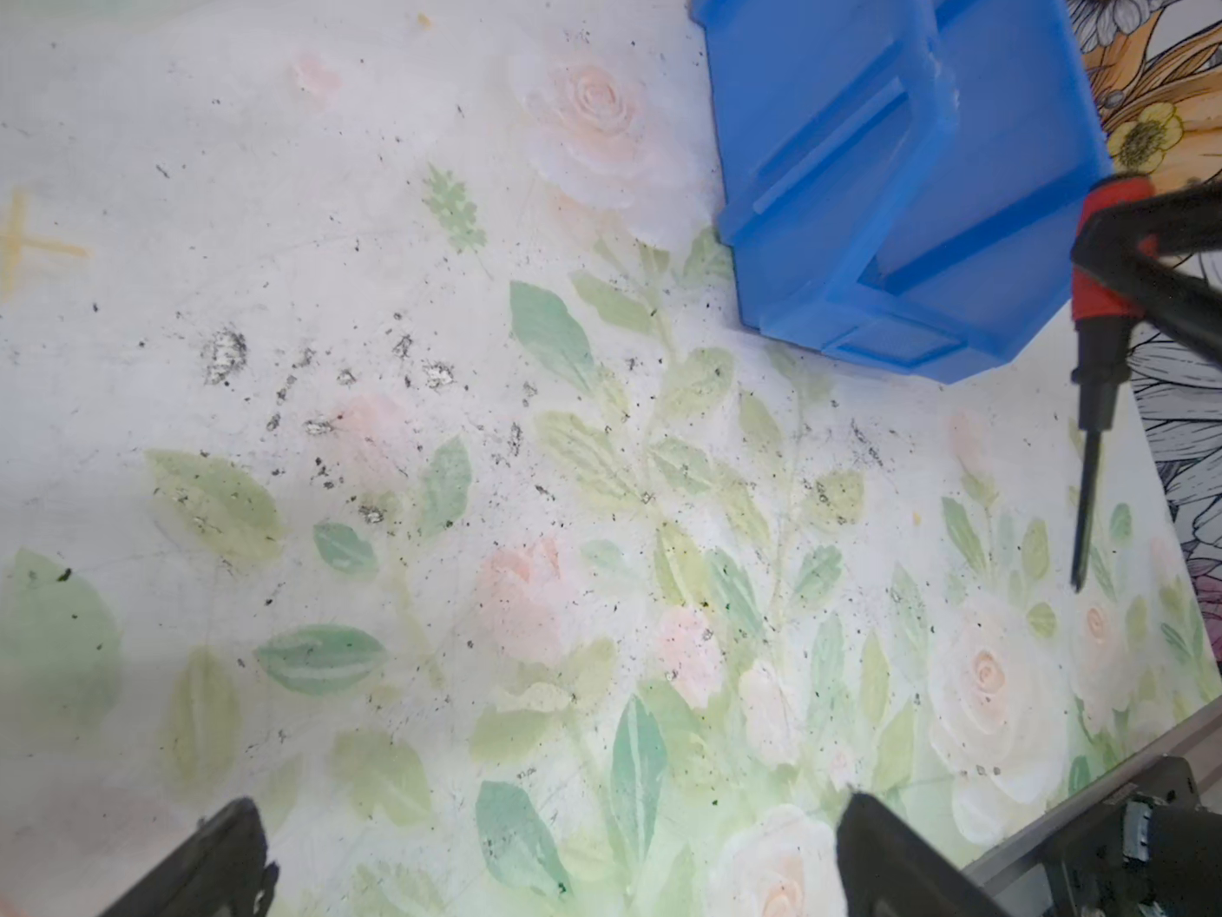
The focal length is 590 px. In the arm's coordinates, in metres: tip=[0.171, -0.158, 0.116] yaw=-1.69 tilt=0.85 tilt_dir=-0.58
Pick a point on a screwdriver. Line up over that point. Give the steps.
Screwdriver: at (1106, 315)
Spot straight below the gripper: (401, 763)
Error right in the picture ~ 0.178 m
Error up in the picture ~ 0.122 m
Picture right, in the arm's axes = (cos(yaw), sin(yaw)) = (cos(-1.69), sin(-1.69)) = (-0.119, -0.993)
Picture up, in the arm's axes = (-sin(yaw), cos(yaw)) = (0.993, -0.119)
Move = error right * picture right + error up * picture up = 0.178 * (-0.119, -0.993) + 0.122 * (0.993, -0.119) = (0.100, -0.191) m
New position = tip + move = (0.171, -0.158) + (0.100, -0.191) = (0.271, -0.349) m
Distance to move = sqrt(0.100**2 + (-0.191)**2) = 0.216 m
Lined up before the move (within 0.02 m)? 0.216 >= 0.02, so no
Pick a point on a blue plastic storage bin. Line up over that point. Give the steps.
Blue plastic storage bin: at (909, 135)
Spot straight below the gripper: (401, 763)
Error right in the picture ~ 0.147 m
Error up in the picture ~ 0.201 m
Picture right, in the arm's axes = (cos(yaw), sin(yaw)) = (cos(-1.69), sin(-1.69)) = (-0.119, -0.993)
Picture up, in the arm's axes = (-sin(yaw), cos(yaw)) = (0.993, -0.119)
Move = error right * picture right + error up * picture up = 0.147 * (-0.119, -0.993) + 0.201 * (0.993, -0.119) = (0.182, -0.170) m
New position = tip + move = (0.171, -0.158) + (0.182, -0.170) = (0.353, -0.328) m
Distance to move = sqrt(0.182**2 + (-0.170)**2) = 0.249 m
Lined up before the move (within 0.02 m)? 0.249 >= 0.02, so no
